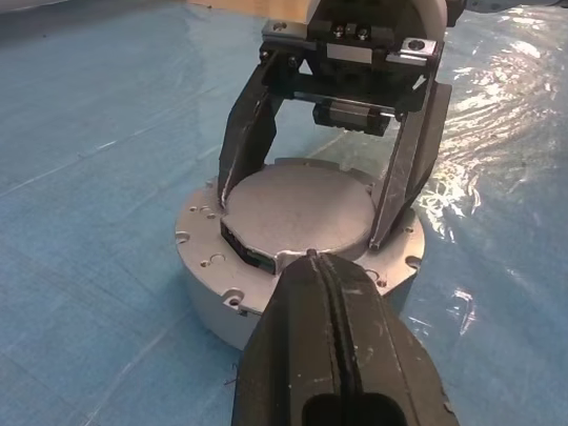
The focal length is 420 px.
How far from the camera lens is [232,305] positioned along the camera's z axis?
0.133 metres

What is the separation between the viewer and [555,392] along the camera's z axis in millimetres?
150

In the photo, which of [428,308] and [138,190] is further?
[138,190]

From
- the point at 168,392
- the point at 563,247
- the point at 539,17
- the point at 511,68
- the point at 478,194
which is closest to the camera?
the point at 168,392

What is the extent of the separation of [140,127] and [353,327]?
279 mm

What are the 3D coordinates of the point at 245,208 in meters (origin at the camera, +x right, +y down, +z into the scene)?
(-0.014, -0.001, 0.157)

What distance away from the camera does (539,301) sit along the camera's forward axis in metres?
0.185

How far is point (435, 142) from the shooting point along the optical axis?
0.522 ft

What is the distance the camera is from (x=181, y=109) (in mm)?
333

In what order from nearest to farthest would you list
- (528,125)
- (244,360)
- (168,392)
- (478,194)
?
(244,360), (168,392), (478,194), (528,125)

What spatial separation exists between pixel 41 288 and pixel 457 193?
23.0 centimetres

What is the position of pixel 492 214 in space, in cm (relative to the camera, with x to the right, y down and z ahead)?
(11.8, 0.1, 23.6)

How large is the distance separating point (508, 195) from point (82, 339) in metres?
0.243

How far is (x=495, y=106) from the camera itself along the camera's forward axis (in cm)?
35.7

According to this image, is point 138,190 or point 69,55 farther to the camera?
point 69,55

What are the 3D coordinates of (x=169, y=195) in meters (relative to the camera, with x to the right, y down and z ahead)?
(-0.066, -0.010, 0.238)

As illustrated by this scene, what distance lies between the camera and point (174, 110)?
1.085 feet

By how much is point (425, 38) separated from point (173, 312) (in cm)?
16.1

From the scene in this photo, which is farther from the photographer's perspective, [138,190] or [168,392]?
[138,190]

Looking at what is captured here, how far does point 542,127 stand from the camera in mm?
328

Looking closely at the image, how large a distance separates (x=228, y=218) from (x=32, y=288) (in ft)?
0.335

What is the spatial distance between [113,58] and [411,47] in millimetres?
368

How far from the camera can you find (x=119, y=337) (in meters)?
0.161
